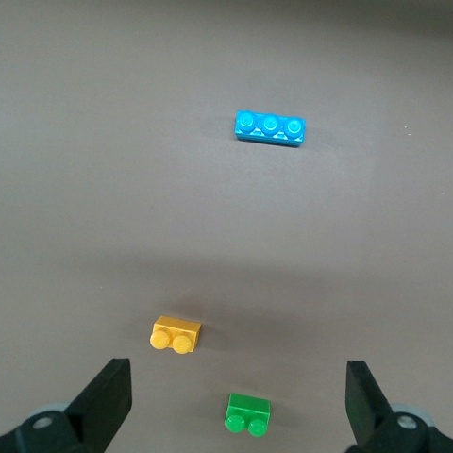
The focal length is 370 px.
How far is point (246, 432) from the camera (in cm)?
57.7
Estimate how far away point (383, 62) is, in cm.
53.3
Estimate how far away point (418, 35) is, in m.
0.530
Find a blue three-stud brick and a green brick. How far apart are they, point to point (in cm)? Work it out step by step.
Blue three-stud brick: pixel (270, 126), depth ≈ 48.5 cm
Green brick: pixel (248, 413), depth ≈ 53.0 cm
Offset across the image ≈ 40.6 cm
Depth offset = 53.0 - 48.5 = 4.5 cm
Total distance = √(offset across the image² + depth offset²) = √(40.6² + 4.5²) = 40.8 cm
